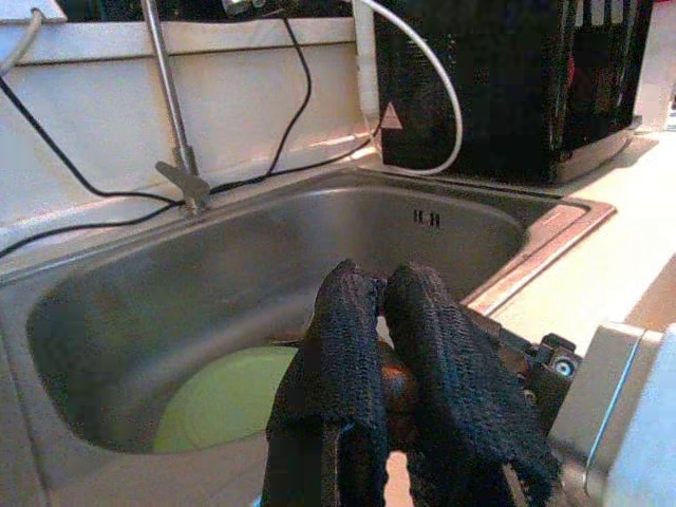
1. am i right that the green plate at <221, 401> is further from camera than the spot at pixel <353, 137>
nope
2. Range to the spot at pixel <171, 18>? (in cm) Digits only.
52.8
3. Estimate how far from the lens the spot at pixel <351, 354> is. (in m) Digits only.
0.067
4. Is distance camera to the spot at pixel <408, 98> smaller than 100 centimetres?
yep
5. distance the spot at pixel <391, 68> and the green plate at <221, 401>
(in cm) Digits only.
50.8
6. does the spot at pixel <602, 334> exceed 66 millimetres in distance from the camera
yep
